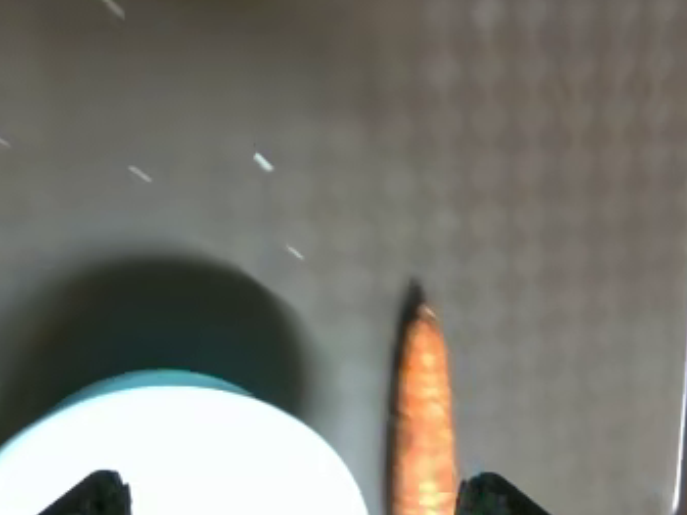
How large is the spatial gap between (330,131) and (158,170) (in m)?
0.058

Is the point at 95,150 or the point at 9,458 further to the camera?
the point at 95,150

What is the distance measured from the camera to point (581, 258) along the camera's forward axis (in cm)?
26.4

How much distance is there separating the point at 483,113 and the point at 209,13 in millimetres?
101

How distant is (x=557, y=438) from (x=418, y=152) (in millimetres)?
133

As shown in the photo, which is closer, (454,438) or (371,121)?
(371,121)

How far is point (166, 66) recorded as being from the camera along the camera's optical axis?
0.206m

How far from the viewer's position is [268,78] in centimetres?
21.6

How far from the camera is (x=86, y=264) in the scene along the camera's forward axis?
8.20 inches

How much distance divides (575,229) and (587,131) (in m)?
0.037

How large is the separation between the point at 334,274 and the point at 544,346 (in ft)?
0.305

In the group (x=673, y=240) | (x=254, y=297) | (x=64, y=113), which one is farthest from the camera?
(x=673, y=240)

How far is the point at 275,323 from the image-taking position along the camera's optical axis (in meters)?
0.231

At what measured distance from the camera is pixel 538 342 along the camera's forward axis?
0.266 m

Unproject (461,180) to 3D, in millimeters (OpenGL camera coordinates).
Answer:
(42, 27, -243)

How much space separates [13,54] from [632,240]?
0.232 meters

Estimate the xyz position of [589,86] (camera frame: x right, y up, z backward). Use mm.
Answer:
(90, 63, -252)

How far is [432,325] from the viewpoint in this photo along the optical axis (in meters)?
0.236

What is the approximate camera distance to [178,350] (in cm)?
22.3

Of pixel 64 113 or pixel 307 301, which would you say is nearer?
pixel 64 113

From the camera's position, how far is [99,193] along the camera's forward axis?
0.675 ft

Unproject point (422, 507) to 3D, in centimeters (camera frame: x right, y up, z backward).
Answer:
(2.8, -9.1, -24.1)

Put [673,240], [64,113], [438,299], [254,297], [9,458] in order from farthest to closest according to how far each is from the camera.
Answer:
[673,240]
[438,299]
[254,297]
[64,113]
[9,458]
